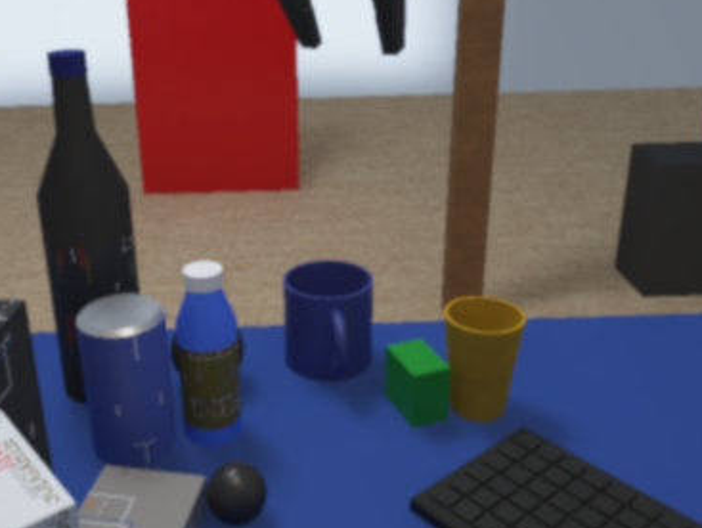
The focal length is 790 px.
Tell me which of the spot at pixel (x=630, y=523) and the cup @ (x=482, y=354) sits nearer to the lens.
the spot at pixel (x=630, y=523)

How far into the scene is the ball @ (x=236, y=492), counting from the camera?
~539 mm

Can you tell how far the spot at pixel (x=276, y=301) is from the camera?
~2370 mm

what is distance of the bottle @ (x=81, y=215) to the camera
~614 mm

what depth is the spot at pixel (x=282, y=460) at
~627 mm

The spot at pixel (x=446, y=412) is how far from the camera?
~677 mm

Does the spot at pixel (x=165, y=404) sit beyond the 500 mm mark from the camera? True or false?
true

